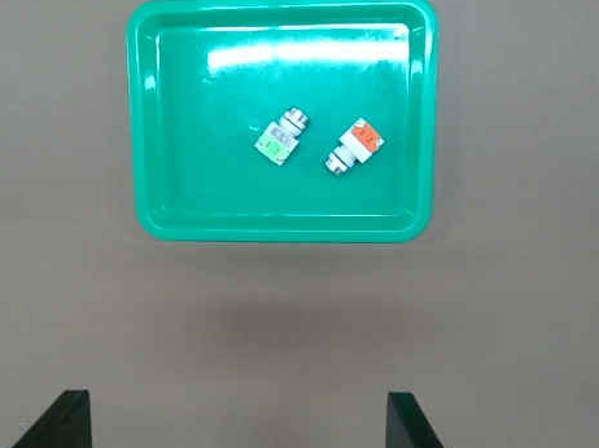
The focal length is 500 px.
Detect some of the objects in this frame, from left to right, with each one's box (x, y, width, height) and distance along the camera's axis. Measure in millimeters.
small white connector: [255, 107, 54, 59]; 546 mm
small white connector: [325, 118, 59, 57]; 535 mm

